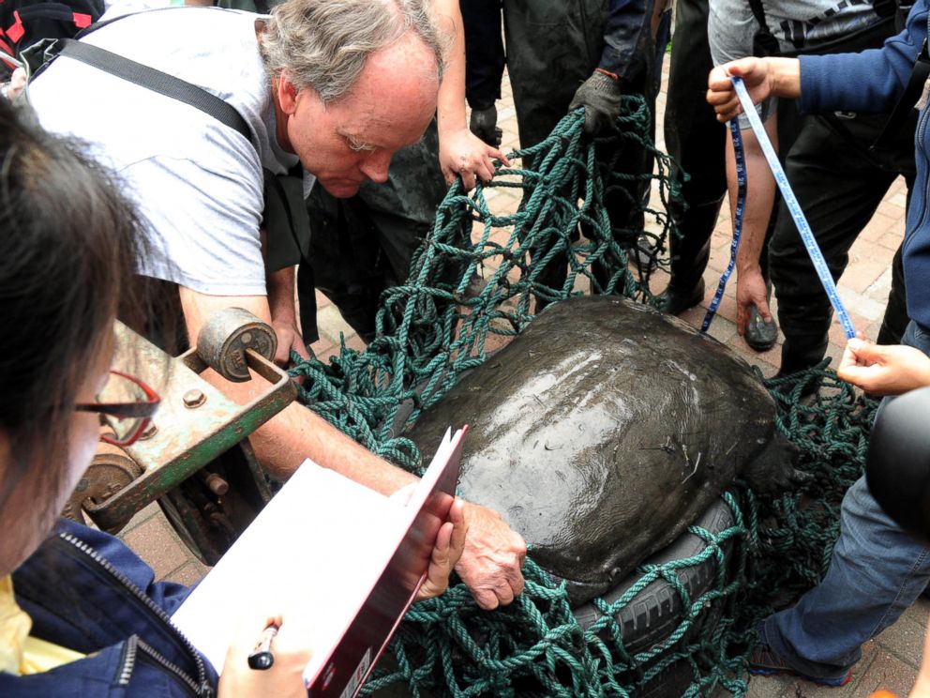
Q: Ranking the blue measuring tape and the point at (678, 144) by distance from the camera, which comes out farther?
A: the point at (678, 144)
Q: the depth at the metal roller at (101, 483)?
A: around 4.5 feet
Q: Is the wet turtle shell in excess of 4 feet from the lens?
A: yes
